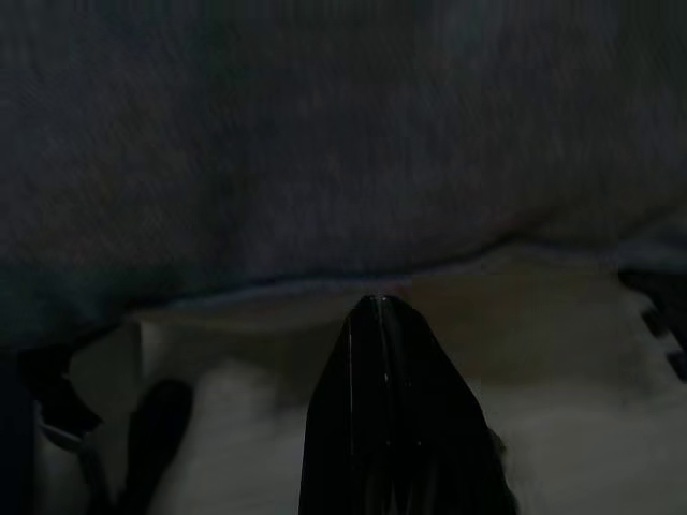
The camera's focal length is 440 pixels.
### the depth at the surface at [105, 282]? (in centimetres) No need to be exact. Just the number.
12

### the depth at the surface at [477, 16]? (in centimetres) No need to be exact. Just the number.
10

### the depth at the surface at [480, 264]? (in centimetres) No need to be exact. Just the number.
13

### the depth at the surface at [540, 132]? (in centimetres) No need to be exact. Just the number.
11

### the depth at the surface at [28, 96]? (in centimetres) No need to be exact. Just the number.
10

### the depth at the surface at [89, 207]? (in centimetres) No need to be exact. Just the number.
11

